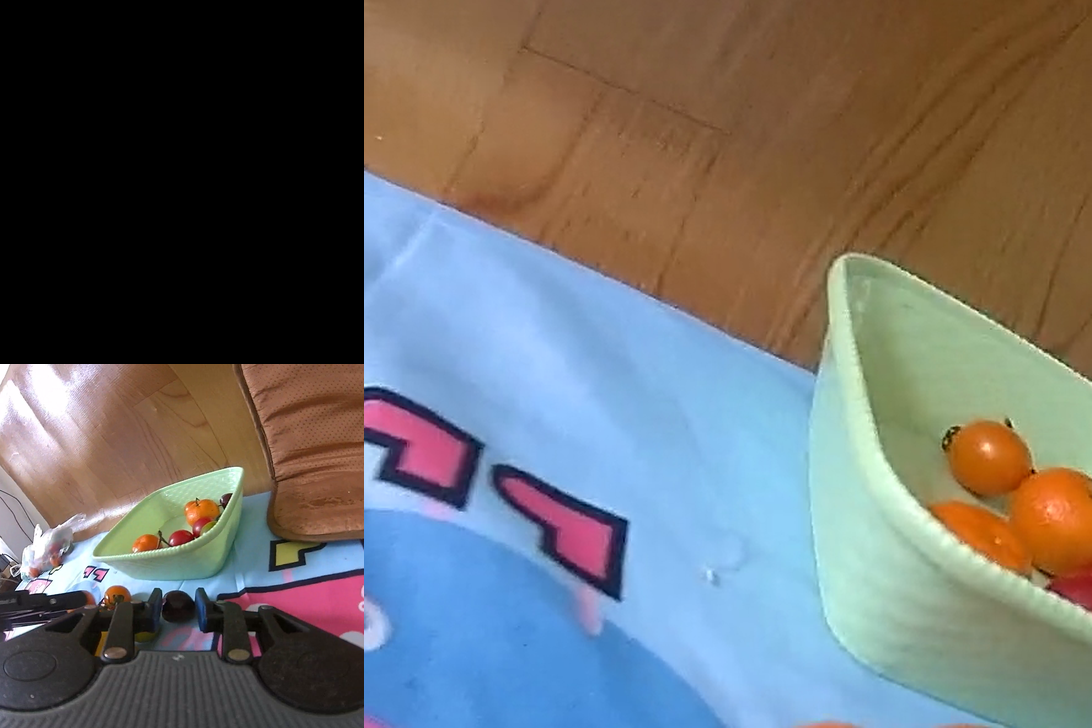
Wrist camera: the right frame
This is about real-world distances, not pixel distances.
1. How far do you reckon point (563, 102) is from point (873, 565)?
About 0.225 meters.
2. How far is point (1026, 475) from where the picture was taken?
About 0.313 meters.
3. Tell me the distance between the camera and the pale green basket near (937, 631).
About 0.200 meters.
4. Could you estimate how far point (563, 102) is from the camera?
About 0.343 meters.
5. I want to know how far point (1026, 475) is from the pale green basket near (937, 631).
About 0.129 meters.
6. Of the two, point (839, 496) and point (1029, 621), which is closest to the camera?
Point (1029, 621).
